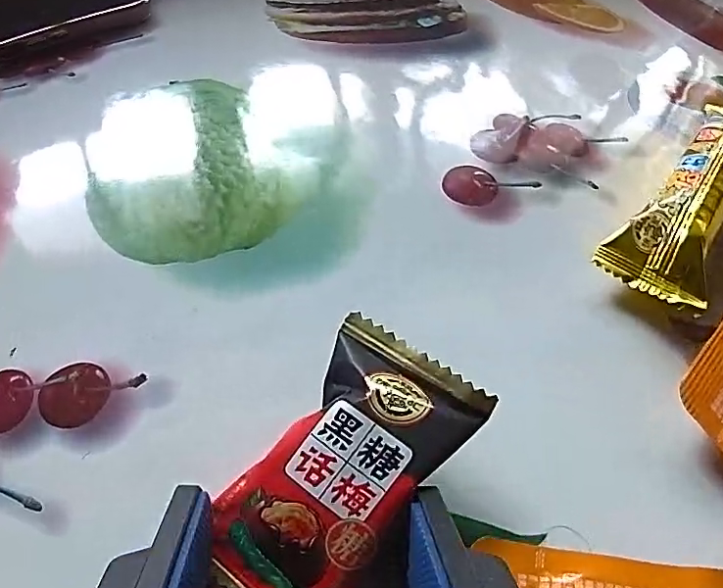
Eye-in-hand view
Estimate depth: the spot at (555, 184). Answer in a sentence.
From the viewpoint of this photo, the spot at (555, 184) is 196 millimetres away.

What distance is there between the spot at (338, 460) and the spot at (511, 143)? Answer in a sentence.
Measured point to point, the spot at (338, 460) and the spot at (511, 143) are 139 millimetres apart.

Give the 3D distance separating the spot at (555, 184) and the spot at (277, 321). Answer in a sentence.
The estimated distance from the spot at (277, 321) to the spot at (555, 184) is 107 millimetres.

Assess if the spot at (105, 506) is at a larger distance from the camera than the spot at (511, 143). Answer yes or no.
No

Which of the spot at (338, 460) and the spot at (277, 321) is at the greater distance from the camera? Answer in a sentence.
Of the pair the spot at (338, 460) and the spot at (277, 321), the one farther out is the spot at (277, 321).

The spot at (510, 362) is how far from the camera? Answer in a sentence.
By my estimate, the spot at (510, 362) is 152 millimetres from the camera.

